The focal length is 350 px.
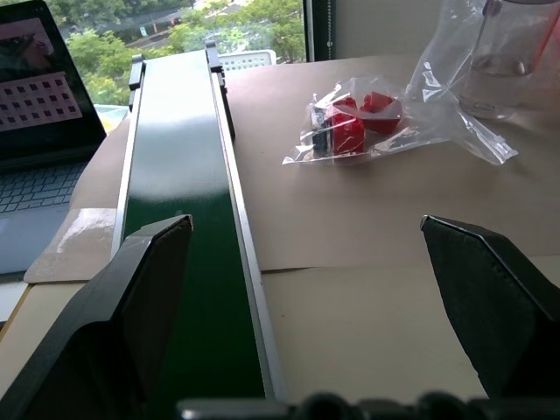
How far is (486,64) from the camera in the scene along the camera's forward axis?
33.3cm

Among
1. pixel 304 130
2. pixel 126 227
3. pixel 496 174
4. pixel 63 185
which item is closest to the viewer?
pixel 126 227

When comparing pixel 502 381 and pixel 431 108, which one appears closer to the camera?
pixel 502 381

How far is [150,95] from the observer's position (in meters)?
0.343

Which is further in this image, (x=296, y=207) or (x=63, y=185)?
(x=63, y=185)

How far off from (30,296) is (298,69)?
40.1 cm

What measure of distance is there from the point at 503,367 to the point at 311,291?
17.3 centimetres

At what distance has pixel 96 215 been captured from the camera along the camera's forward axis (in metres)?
0.303

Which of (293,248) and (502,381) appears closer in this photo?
(502,381)

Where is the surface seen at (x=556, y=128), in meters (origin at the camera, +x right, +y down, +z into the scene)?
(0.258, -0.078, 0.317)

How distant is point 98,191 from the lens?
330mm

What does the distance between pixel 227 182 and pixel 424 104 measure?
0.225 m

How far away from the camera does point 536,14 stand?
28.5 centimetres

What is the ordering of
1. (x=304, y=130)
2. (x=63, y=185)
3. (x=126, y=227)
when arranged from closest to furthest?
(x=126, y=227) → (x=304, y=130) → (x=63, y=185)

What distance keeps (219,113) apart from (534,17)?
282 mm

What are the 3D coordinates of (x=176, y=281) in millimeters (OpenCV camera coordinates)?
(-27, 18, 88)

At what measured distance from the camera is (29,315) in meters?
0.256

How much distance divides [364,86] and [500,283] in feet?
1.152

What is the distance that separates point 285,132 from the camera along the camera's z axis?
370 millimetres

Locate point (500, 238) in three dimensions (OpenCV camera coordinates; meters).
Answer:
(0.048, 0.006, 0.075)

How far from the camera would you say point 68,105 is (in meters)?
0.499

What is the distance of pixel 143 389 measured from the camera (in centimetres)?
6.7

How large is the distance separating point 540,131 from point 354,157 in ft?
0.572
